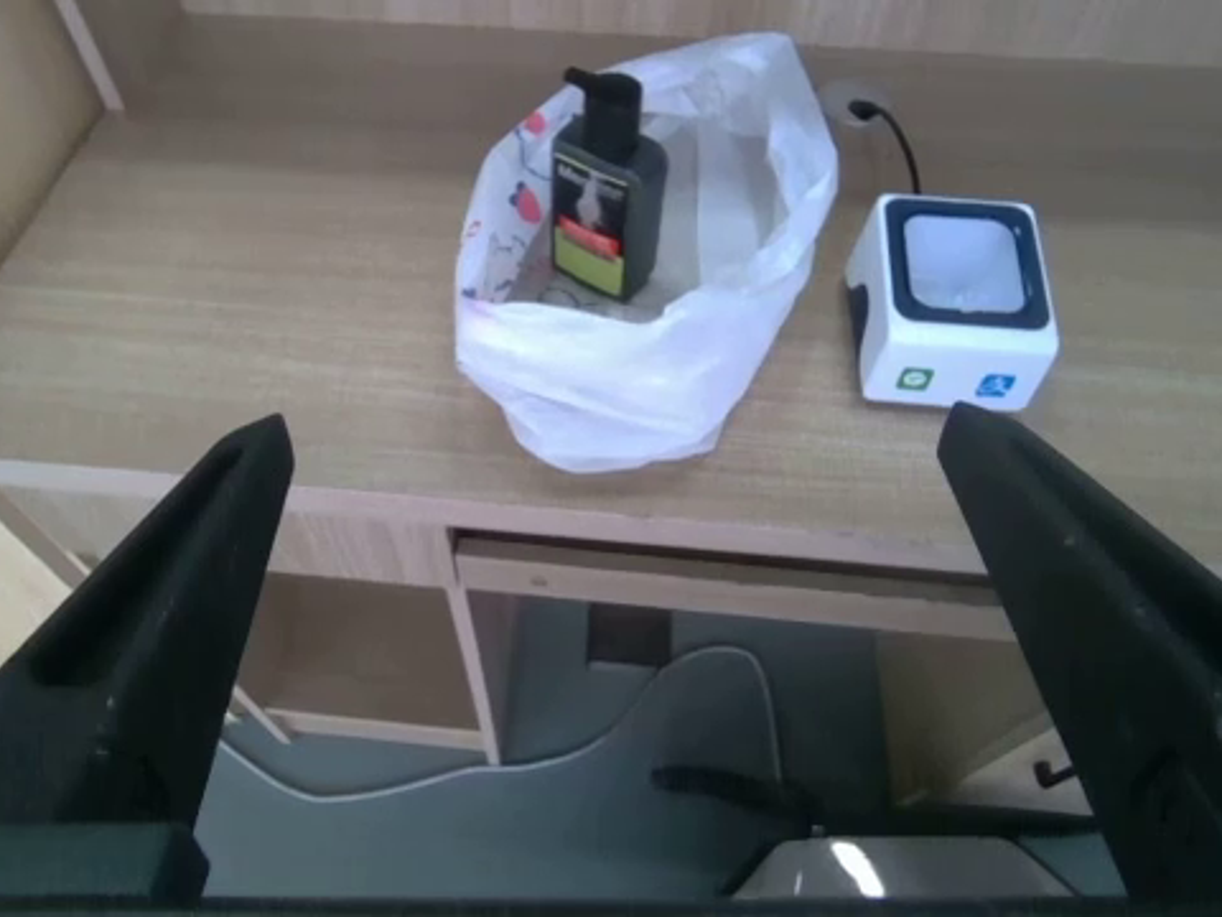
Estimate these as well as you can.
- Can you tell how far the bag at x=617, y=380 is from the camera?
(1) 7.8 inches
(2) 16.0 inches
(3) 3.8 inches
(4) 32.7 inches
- (2) 16.0 inches
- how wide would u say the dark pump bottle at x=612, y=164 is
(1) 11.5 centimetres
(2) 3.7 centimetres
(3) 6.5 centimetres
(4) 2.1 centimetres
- (3) 6.5 centimetres
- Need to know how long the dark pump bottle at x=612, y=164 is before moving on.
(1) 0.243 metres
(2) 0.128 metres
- (2) 0.128 metres
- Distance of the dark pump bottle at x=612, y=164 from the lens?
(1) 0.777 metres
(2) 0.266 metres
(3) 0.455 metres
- (3) 0.455 metres
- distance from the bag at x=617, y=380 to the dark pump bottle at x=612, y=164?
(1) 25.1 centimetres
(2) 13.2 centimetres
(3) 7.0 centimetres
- (2) 13.2 centimetres
